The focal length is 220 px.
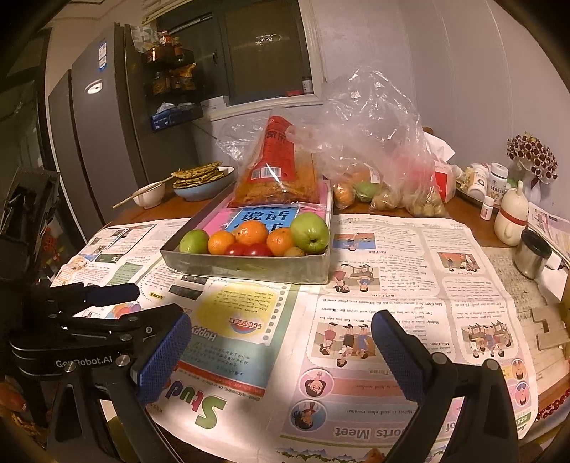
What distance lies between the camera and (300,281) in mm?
241

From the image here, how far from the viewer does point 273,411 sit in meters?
0.133

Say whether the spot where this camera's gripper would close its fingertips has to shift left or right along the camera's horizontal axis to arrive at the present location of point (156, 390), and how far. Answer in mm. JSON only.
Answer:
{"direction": "left", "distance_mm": 51}

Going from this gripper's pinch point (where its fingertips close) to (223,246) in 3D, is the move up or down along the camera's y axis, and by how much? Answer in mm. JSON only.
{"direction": "up", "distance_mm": 39}

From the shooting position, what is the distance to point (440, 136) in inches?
32.48

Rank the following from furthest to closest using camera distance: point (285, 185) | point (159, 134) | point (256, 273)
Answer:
1. point (159, 134)
2. point (285, 185)
3. point (256, 273)

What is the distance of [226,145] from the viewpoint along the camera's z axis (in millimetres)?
546

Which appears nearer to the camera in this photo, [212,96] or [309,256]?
[309,256]

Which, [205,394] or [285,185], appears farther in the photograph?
[285,185]

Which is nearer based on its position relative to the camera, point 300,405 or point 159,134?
point 300,405

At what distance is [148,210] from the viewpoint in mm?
559

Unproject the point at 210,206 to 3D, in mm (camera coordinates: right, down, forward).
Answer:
(-140, -82, 399)

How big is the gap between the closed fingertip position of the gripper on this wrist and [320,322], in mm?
86

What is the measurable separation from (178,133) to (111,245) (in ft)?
3.460

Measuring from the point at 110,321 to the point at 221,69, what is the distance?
5.518ft

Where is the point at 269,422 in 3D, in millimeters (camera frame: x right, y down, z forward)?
(-10, 129, 125)

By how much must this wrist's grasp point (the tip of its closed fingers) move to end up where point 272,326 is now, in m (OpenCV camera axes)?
(-0.011, 0.039, 0.073)

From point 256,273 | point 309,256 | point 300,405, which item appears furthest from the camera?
point 256,273

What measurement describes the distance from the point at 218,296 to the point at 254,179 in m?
0.244

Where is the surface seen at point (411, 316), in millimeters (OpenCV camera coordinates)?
(128, 67, 183)

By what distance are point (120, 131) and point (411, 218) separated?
1.161 m

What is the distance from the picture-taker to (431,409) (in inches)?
1.58

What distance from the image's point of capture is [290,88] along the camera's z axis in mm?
1141

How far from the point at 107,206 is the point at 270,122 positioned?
3.788ft

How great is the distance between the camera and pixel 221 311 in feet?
0.736

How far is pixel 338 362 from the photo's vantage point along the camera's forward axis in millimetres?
162

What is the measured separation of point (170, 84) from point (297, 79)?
0.788 metres
